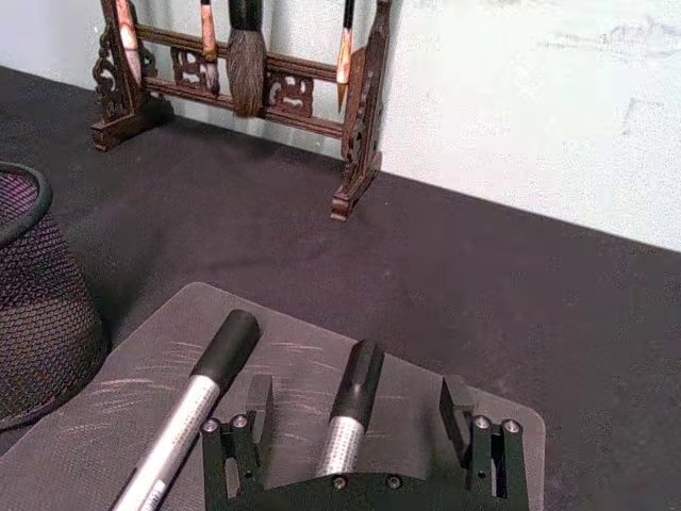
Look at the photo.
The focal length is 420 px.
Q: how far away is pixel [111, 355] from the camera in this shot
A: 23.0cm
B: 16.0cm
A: A: 23.0cm
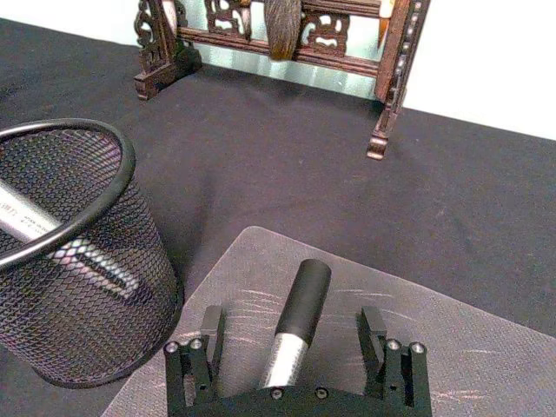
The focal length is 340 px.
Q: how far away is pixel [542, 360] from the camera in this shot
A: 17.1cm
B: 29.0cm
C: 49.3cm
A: A: 17.1cm
